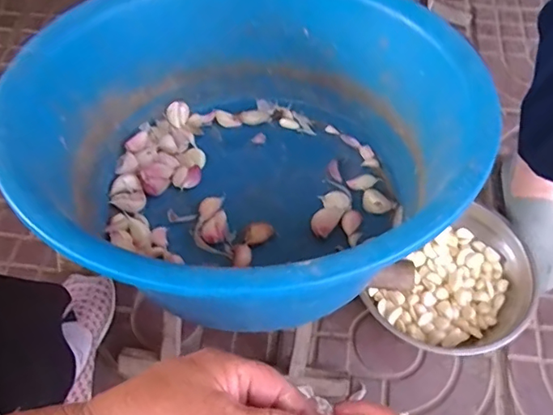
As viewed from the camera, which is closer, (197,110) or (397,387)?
(197,110)

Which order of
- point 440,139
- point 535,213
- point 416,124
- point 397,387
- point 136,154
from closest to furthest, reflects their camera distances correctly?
point 440,139, point 416,124, point 136,154, point 397,387, point 535,213

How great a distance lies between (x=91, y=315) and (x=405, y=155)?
447 mm

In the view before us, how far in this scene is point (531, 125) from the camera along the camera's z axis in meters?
0.71

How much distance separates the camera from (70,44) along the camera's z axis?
43.2 centimetres

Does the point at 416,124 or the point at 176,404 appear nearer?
the point at 176,404

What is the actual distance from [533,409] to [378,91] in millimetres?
475

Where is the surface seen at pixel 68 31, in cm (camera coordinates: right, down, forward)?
(-16.8, -14.1, 43.8)

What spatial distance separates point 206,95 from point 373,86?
17.0 centimetres

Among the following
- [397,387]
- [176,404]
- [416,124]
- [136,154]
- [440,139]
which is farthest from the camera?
[397,387]

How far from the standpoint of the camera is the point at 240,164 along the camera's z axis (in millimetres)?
519

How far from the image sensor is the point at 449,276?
2.411 feet

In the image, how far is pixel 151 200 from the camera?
19.10 inches

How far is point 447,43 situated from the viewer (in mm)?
425

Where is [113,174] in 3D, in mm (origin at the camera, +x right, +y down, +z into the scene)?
(-148, -29, 482)

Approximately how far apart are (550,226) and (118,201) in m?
0.60

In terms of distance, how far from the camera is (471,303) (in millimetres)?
716

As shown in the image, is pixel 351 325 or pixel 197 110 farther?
pixel 351 325

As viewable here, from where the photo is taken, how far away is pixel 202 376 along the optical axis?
26.1cm

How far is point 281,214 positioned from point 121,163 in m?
0.16

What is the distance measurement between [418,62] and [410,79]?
0.02 meters

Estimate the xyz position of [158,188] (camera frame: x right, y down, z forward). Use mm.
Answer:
(-110, -17, 492)

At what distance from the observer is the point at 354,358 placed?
691 mm
